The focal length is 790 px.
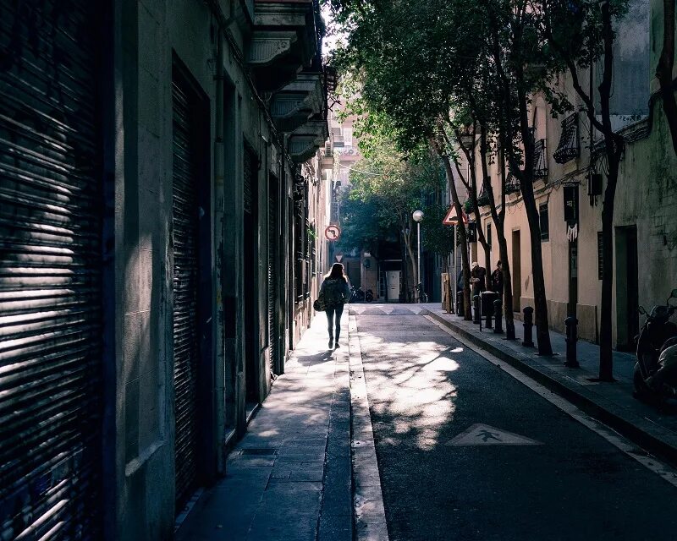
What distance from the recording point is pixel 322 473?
670cm

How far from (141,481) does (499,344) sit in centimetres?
1361

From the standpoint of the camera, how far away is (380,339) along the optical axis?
2014 centimetres

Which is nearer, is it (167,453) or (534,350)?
(167,453)

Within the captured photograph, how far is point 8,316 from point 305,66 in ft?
29.9

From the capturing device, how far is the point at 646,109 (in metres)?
17.0

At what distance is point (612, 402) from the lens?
31.3ft

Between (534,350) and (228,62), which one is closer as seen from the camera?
(228,62)

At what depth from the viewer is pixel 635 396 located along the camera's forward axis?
9828mm

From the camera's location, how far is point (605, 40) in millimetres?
10867

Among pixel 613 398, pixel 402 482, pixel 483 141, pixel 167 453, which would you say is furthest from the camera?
pixel 483 141

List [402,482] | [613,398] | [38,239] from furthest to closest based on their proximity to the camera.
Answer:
1. [613,398]
2. [402,482]
3. [38,239]

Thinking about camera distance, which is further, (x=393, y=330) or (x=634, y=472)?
(x=393, y=330)

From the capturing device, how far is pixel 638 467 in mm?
7074

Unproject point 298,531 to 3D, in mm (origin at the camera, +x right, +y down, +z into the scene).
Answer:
(-263, 1711, 5168)

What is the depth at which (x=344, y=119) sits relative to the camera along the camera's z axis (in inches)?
965

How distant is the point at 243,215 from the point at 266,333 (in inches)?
115

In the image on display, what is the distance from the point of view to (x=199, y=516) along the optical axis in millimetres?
5492

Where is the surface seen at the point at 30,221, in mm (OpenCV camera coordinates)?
(-1139, -180, 2920)

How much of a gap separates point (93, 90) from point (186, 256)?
2.49m

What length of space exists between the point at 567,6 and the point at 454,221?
14.1 meters

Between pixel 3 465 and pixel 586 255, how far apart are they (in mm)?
16787

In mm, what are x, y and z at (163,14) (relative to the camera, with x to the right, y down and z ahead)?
(-1056, -1547, 4766)
